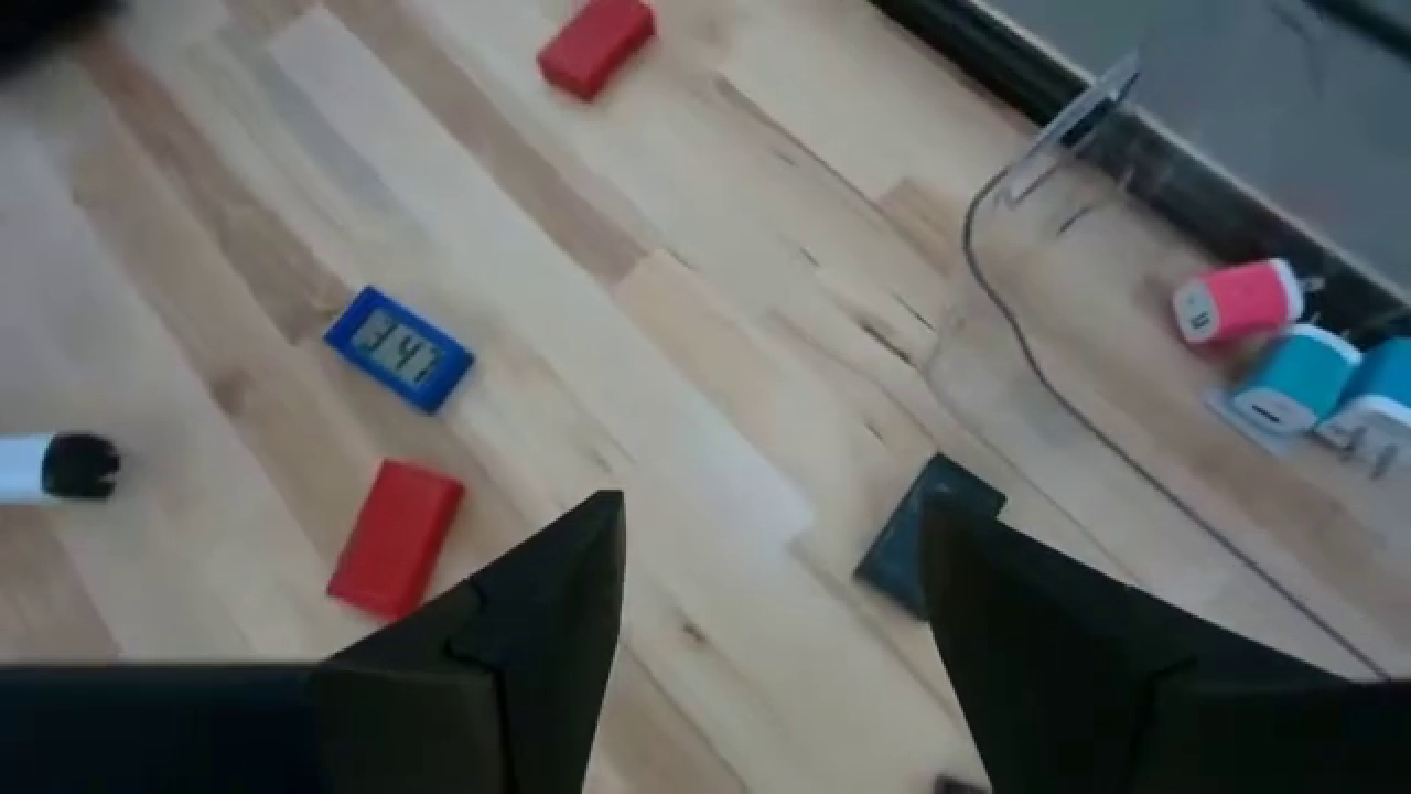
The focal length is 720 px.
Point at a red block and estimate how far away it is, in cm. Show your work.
Pixel: (413, 497)
Edges: (368, 609), (424, 468)
Size in pixels = sqrt((424 - 368)^2 + (609 - 468)^2) = 152 px
Real size ≈ 6.2 cm
Depth = focal length * real size / size in pixels = 720 * 6.2 / 152 = 29.4 cm
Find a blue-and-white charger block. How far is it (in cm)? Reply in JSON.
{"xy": [1286, 398], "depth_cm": 28.9}
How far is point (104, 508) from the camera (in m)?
0.331
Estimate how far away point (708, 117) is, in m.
0.386
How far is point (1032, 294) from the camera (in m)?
0.341
